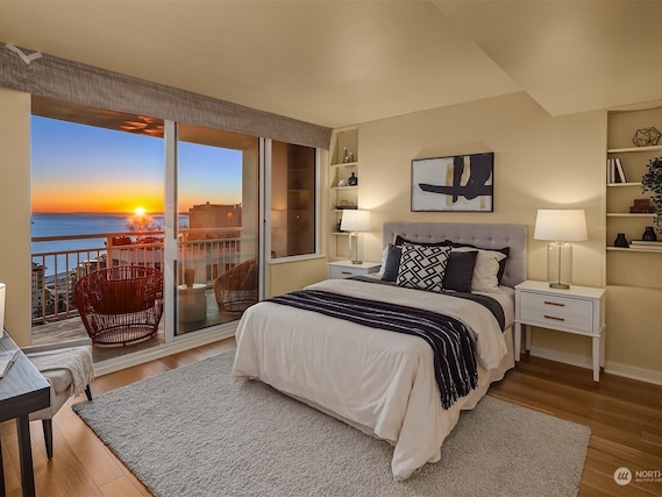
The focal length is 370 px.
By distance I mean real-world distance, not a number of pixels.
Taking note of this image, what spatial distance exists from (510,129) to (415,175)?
3.44 ft

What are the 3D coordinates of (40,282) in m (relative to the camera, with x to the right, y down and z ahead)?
(-3.48, 0.40, 4.45)

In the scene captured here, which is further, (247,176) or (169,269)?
(247,176)

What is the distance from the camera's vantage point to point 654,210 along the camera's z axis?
2999mm

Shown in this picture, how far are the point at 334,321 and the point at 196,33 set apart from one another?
205 cm

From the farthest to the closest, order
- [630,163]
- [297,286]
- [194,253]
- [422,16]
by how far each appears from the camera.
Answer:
[297,286] > [194,253] > [630,163] > [422,16]

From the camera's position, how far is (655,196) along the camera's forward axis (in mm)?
3027

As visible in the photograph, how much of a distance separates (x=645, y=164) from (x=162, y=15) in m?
3.78

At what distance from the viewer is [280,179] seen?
15.8ft

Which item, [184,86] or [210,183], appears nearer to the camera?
[184,86]

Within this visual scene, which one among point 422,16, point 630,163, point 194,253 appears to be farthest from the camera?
point 194,253

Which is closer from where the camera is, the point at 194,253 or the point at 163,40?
the point at 163,40

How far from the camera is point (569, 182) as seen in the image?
3.38 meters

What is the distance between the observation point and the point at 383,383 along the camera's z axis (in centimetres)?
209

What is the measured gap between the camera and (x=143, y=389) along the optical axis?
284cm

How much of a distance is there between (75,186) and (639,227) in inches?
229

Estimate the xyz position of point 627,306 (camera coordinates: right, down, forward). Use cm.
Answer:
(247, 48, 314)

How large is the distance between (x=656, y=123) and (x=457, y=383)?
9.18ft

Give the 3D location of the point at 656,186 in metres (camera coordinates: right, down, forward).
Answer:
(2.51, -0.48, 2.91)

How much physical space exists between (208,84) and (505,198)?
9.89 ft

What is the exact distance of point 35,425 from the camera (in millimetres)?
2352

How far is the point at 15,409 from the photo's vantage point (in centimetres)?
137

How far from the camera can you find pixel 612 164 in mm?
3185
